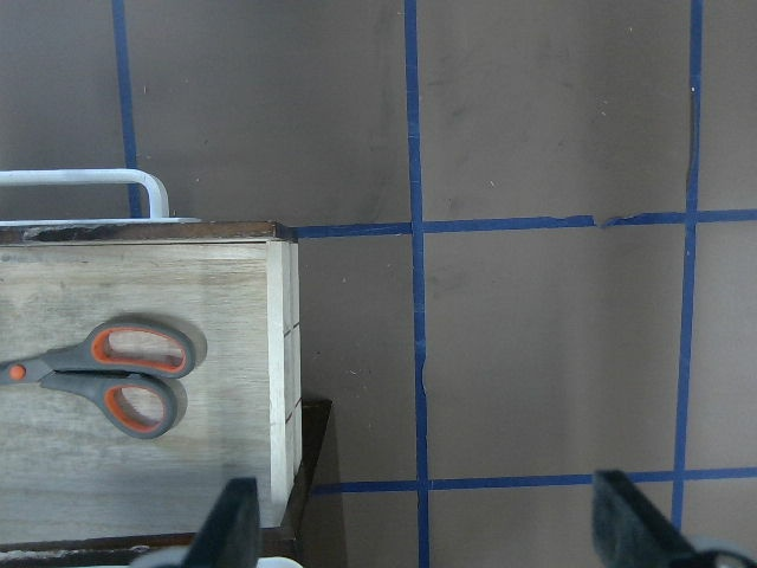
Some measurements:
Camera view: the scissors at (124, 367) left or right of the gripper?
left
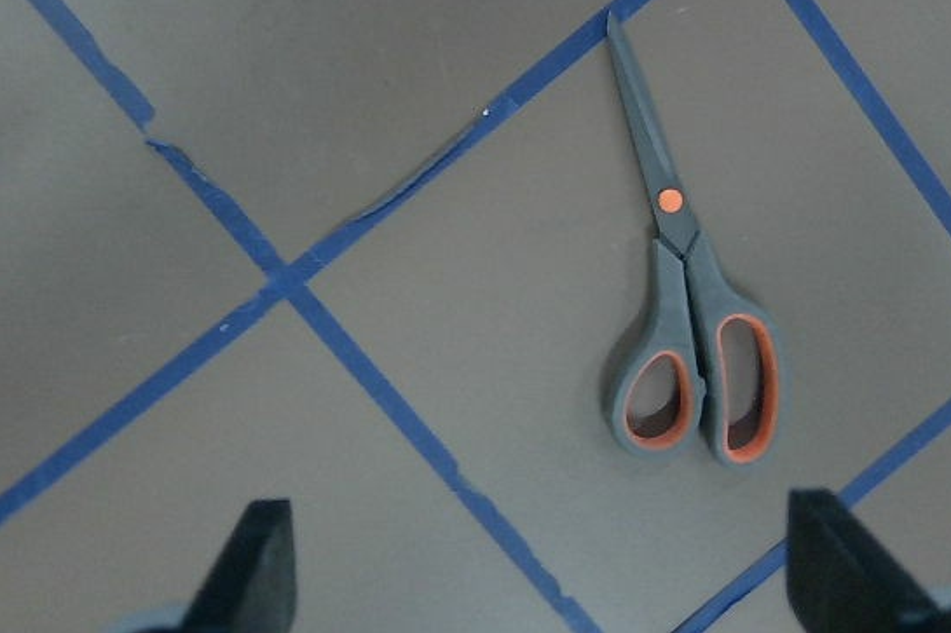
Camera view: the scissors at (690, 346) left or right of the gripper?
right
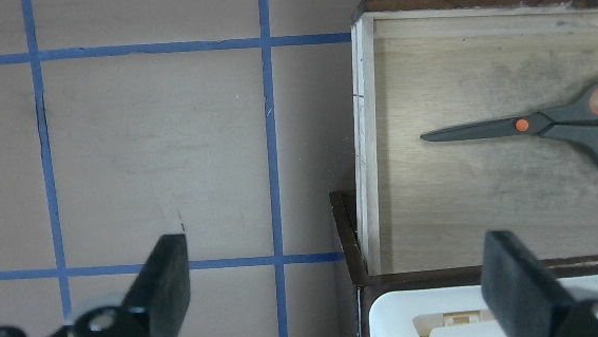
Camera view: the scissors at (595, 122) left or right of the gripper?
right
